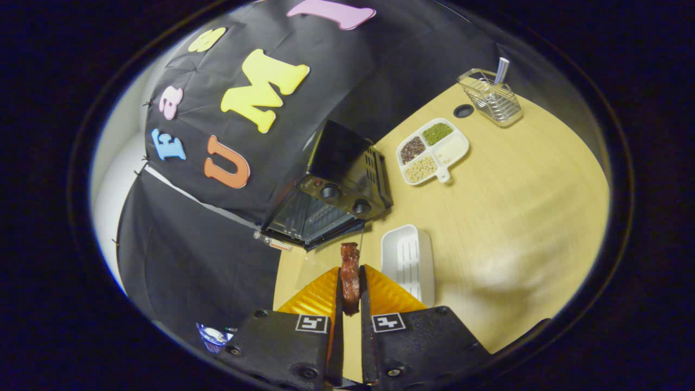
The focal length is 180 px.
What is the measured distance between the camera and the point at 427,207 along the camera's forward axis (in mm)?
308

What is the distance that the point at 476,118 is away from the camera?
27.0 centimetres

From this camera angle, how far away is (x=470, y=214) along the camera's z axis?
22.8 centimetres

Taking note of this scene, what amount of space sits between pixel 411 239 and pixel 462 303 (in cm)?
15.3

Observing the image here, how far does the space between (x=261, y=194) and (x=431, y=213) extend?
84.0 cm

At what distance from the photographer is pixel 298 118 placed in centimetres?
56.1

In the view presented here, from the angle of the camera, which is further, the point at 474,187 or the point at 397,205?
the point at 397,205

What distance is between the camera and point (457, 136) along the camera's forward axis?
0.941 ft

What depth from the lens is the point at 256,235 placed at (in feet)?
2.132

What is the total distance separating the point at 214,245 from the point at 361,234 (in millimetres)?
981

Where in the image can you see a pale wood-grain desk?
[505, 218]

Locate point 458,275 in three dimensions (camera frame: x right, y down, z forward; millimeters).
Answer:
(152, 126, 192)

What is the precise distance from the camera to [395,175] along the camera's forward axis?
0.423 metres

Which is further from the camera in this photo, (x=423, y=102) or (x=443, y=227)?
(x=423, y=102)

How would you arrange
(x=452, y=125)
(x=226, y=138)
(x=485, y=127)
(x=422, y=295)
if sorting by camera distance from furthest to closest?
(x=226, y=138) > (x=452, y=125) > (x=485, y=127) > (x=422, y=295)

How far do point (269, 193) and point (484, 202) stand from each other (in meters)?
0.902

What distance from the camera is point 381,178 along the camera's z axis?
398 millimetres

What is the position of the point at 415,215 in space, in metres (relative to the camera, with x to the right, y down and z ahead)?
(0.122, 0.039, 0.320)
